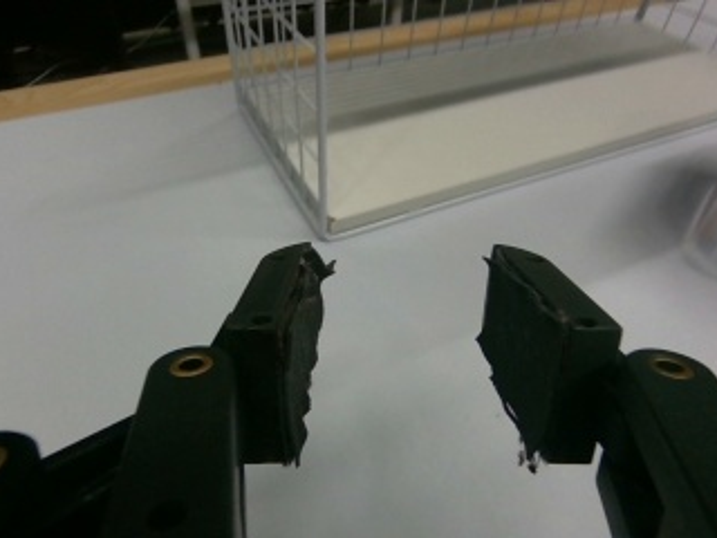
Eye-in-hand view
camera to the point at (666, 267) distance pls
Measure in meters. ~0.258m
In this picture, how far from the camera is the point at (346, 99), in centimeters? ~34.1cm
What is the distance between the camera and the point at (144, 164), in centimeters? ~31.0cm
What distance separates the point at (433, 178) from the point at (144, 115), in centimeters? ~21.8cm
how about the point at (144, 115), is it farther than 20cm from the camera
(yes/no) yes
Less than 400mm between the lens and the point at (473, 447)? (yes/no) yes
